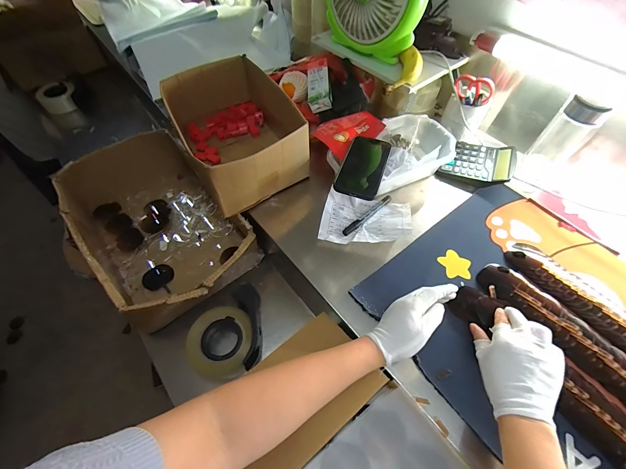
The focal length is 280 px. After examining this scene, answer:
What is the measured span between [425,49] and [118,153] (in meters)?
0.792

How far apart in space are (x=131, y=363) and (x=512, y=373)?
51.85 inches

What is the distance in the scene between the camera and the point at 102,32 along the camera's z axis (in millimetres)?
1108

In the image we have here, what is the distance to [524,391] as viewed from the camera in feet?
1.081

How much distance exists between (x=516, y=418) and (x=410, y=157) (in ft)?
1.513

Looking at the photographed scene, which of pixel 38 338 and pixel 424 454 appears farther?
pixel 38 338

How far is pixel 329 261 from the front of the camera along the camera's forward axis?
1146 mm

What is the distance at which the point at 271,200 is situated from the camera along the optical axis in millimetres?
593

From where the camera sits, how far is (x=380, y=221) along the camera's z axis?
1.821 feet

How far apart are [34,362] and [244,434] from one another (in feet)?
5.334

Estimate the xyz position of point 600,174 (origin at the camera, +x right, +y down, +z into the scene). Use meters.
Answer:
(0.615, -0.129, 0.605)

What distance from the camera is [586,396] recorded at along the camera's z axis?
1.221 ft

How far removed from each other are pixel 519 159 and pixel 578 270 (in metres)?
0.245

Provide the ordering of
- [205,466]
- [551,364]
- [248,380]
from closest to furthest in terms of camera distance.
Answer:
[205,466], [248,380], [551,364]

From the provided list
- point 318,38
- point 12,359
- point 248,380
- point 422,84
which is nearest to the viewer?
point 248,380

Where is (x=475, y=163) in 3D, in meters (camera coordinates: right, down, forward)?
(0.357, -0.157, 0.620)

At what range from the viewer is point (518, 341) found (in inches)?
14.32

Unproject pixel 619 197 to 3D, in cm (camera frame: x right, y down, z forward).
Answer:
(62.8, -7.6, 57.8)

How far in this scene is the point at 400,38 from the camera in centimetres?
57.9

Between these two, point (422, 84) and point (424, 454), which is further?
point (422, 84)

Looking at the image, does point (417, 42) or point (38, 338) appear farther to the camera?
point (38, 338)

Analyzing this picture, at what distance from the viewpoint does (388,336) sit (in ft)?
1.259

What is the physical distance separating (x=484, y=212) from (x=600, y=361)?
0.947ft
